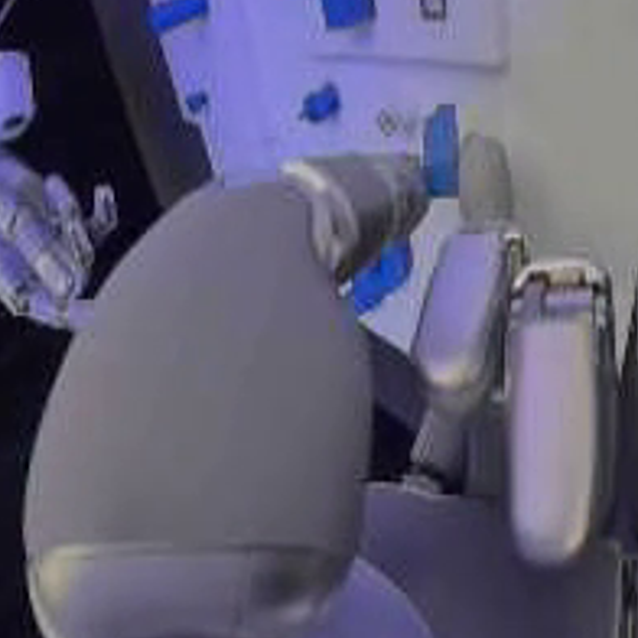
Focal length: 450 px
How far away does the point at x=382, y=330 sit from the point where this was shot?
roughly 300 mm
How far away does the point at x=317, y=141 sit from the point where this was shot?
roughly 249 mm
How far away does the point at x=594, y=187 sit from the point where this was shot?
roughly 128 mm
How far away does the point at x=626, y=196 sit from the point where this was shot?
roughly 120 mm
